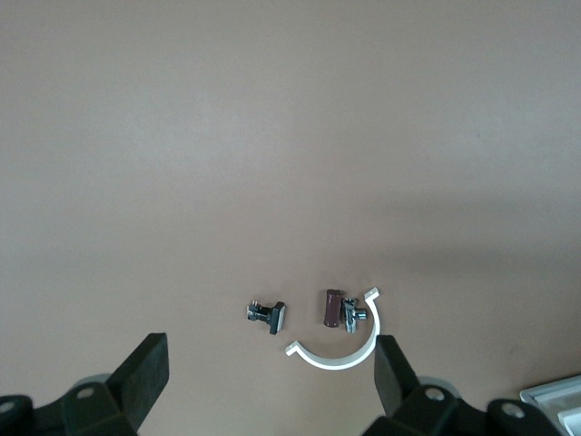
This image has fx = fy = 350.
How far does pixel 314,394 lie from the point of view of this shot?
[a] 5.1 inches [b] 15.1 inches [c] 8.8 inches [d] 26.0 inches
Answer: [d]
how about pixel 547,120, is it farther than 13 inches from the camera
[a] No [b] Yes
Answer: [b]
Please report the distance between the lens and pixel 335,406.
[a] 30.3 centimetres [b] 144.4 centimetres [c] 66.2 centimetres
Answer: [c]
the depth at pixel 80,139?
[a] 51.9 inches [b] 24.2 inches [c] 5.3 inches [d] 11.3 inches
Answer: [b]
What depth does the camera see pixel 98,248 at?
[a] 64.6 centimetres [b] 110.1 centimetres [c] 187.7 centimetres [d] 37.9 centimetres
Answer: [a]
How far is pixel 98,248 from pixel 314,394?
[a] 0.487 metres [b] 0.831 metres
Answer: [a]
